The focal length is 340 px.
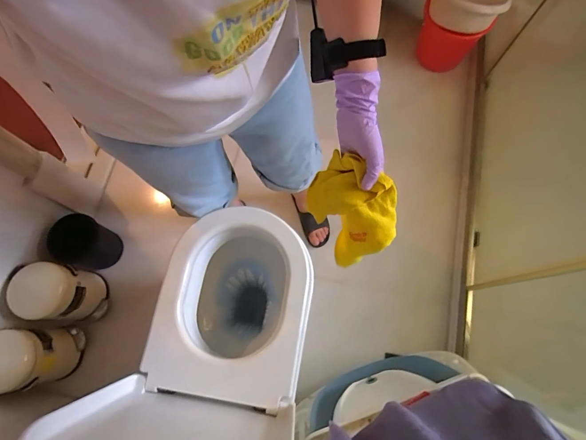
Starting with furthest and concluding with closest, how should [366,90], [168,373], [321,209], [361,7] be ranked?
[168,373] → [321,209] → [366,90] → [361,7]

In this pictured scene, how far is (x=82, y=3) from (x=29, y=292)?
3.530 ft

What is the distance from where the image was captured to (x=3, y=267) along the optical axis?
0.95 m

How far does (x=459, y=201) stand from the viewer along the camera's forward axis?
128.9 cm

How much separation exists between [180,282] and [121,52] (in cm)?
64.9

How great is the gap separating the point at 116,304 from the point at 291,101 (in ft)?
3.37

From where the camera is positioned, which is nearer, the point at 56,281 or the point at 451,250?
the point at 56,281

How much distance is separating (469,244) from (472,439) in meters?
0.72

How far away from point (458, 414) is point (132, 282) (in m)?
1.14

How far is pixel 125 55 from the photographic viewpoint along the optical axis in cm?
22.9

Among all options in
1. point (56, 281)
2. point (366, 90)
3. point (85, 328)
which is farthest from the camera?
point (85, 328)

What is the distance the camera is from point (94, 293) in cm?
118.0

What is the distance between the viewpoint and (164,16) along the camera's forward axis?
0.22 m

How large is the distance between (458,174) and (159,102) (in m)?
1.24

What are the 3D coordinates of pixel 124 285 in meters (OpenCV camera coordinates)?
(-0.631, 0.245, 1.286)

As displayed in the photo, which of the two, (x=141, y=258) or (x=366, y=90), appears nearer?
(x=366, y=90)

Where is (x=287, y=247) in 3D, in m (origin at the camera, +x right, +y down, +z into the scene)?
(-0.012, 0.065, 0.814)

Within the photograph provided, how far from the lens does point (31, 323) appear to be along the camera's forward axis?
1.09 m

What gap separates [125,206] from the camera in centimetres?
135.7

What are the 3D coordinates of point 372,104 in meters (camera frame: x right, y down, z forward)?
(0.109, -0.158, 0.471)

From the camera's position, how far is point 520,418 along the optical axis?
599 millimetres

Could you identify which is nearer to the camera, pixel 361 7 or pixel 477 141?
pixel 361 7

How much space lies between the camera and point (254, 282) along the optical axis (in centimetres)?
101.7
